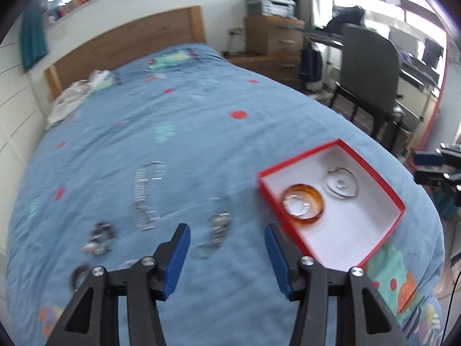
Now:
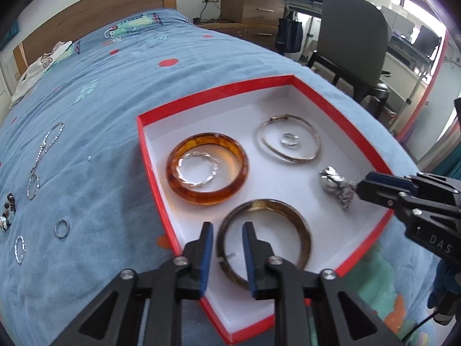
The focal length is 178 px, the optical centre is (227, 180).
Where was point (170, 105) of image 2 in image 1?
[276, 166]
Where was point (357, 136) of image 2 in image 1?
[378, 179]
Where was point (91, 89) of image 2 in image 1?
[171, 132]
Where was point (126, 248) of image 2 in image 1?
[267, 254]
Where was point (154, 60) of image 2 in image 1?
[223, 109]
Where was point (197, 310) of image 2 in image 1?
hidden
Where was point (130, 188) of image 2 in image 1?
[260, 219]
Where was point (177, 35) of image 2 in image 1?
[225, 79]
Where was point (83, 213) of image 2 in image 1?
[225, 238]
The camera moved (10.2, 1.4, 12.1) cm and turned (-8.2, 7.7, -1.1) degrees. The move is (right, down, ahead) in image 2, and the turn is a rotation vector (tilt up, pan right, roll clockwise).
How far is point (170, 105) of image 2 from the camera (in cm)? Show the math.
Same point in image 1: (276, 166)
Lens distortion: too large to triangulate
Depth: about 16.4 cm
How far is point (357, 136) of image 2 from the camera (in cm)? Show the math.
Same point in image 1: (378, 179)
Lens distortion: too large to triangulate
Depth: about 15.3 cm
